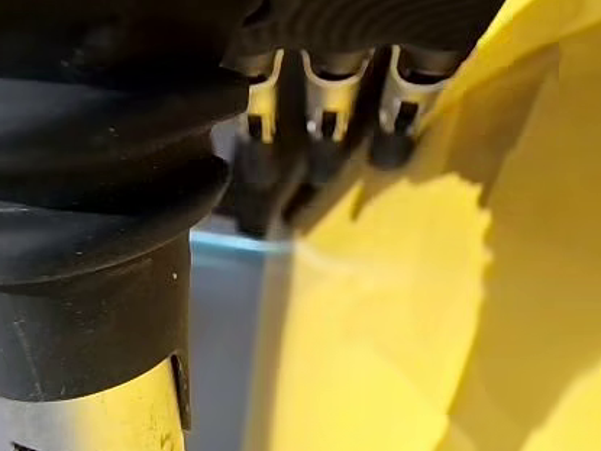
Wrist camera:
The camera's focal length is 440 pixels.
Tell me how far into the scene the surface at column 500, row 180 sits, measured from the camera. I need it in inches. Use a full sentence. In camera coordinates, the surface at column 500, row 180 has a depth of 4.5 in.
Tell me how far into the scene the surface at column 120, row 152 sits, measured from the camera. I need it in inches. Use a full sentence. In camera coordinates, the surface at column 120, row 152 has a depth of 2.0 in.
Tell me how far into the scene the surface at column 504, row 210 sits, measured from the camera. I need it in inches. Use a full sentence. In camera coordinates, the surface at column 504, row 210 has a depth of 4.4 in.
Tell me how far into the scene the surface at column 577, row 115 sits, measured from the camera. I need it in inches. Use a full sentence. In camera coordinates, the surface at column 577, row 115 has a depth of 3.1 in.
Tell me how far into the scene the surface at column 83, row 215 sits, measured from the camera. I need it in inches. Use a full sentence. In camera coordinates, the surface at column 83, row 215 has a depth of 2.1 in.
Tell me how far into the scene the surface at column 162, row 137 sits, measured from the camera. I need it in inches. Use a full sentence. In camera coordinates, the surface at column 162, row 137 has a depth of 2.2 in.
